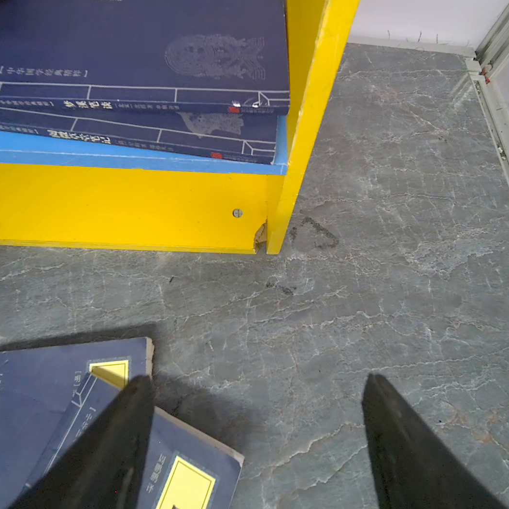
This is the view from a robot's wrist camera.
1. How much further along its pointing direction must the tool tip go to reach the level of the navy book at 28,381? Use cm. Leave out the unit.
10.7
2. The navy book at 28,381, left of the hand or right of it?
left
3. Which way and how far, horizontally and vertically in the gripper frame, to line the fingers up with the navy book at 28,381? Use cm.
left: 17.8, then down: 13.6
